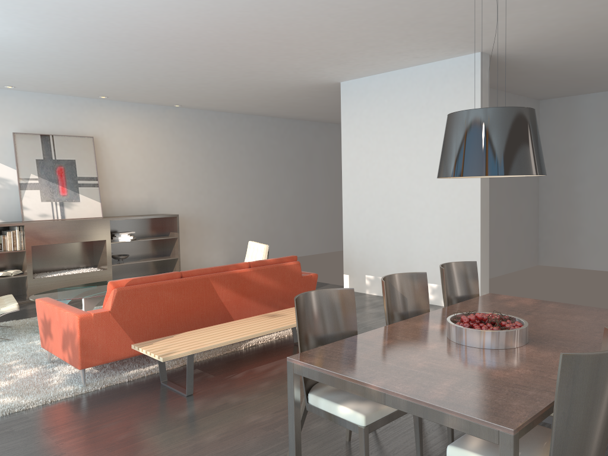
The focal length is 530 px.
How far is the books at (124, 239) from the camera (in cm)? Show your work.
Opposite edges: (111, 239), (135, 238)
Real span ≈ 39.1 cm
Apparent span = √((135 - 111)² + (239 - 238)²) = 24 px
Distance = focal length × real span / apparent span = 530 × 39.1 / 24 = 863.5 cm
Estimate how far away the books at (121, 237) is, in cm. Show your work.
Opposite edges: (112, 238), (133, 237)
Real span ≈ 35.1 cm
Apparent span = √((133 - 112)² + (238 - 237)²) = 21 px
Distance = focal length × real span / apparent span = 530 × 35.1 / 21 = 885.9 cm
